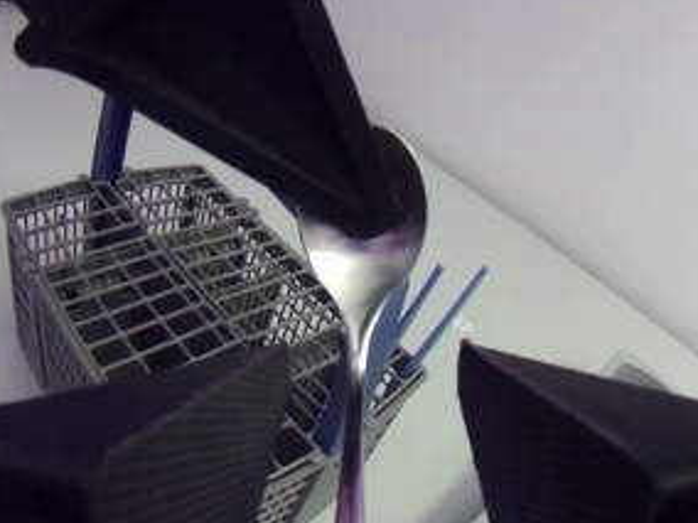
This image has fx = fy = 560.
depth of the surface at column 433, row 209
Around 69.9 cm.

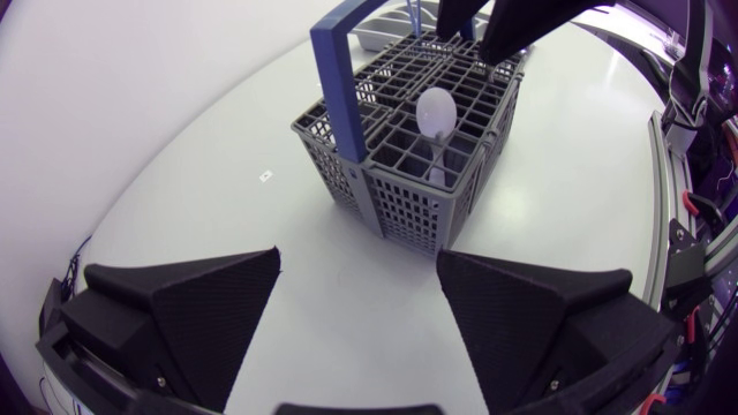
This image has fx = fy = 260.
depth of the basket at pixel column 403, row 161
Around 16.8 cm.

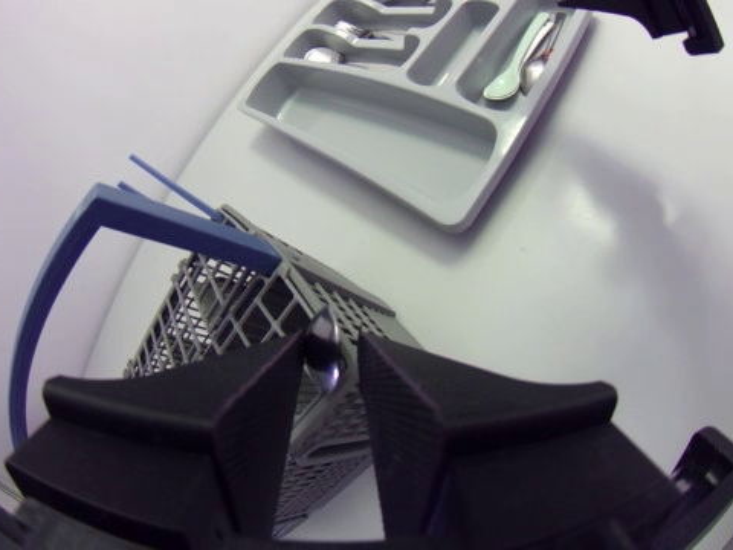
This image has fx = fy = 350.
depth of the grey drawer organizer at pixel column 384, row 145
Around 30.8 cm.

